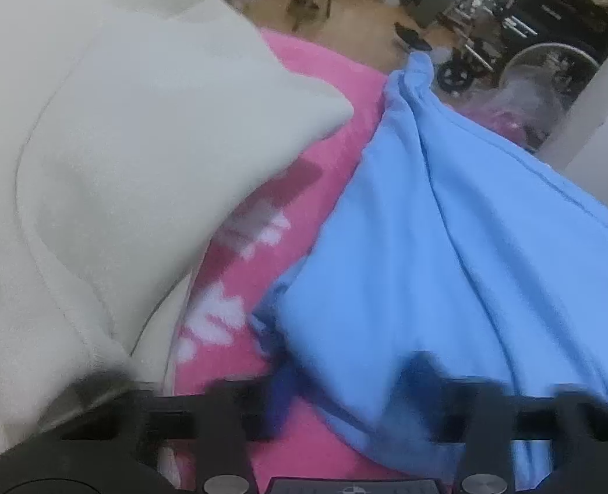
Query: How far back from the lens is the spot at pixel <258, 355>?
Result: Looks like 6.2 inches.
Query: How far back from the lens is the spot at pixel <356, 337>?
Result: Looks like 6.0 inches.
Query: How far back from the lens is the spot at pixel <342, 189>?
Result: Looks like 9.1 inches.
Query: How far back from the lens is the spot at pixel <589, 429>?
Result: Looks like 2.8 inches.
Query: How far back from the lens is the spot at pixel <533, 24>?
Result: Looks like 52.4 inches.
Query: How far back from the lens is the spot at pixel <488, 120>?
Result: Looks like 52.5 inches.
